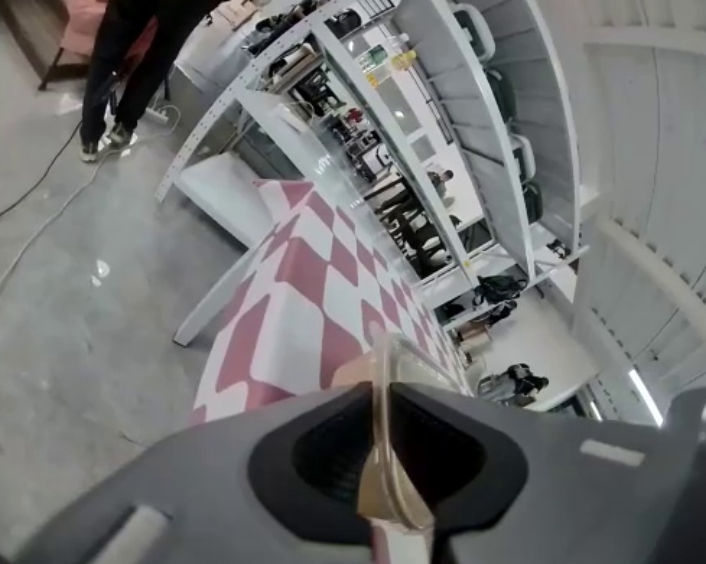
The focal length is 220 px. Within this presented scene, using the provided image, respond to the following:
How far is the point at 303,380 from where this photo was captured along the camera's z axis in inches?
6.22

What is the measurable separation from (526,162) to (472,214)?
3.45 m

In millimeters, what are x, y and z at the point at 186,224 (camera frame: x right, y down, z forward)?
(-915, -309, 1037)

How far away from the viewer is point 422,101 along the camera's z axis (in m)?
5.85

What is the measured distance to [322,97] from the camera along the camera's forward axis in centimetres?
159.1

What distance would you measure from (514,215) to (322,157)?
1234mm

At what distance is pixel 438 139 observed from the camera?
6.65 metres

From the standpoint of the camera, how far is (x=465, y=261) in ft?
4.14

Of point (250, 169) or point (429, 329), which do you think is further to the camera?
point (250, 169)

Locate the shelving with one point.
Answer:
(381, 101)

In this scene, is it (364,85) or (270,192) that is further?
(364,85)

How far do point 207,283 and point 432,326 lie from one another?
1.05m

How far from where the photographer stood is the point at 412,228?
3.36m

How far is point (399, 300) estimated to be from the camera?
0.50 metres

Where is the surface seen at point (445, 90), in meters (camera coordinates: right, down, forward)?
(0.514, -1.140, 0.952)

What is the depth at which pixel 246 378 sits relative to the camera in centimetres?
13.8

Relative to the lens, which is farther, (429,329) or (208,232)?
(208,232)

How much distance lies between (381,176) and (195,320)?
7207 mm
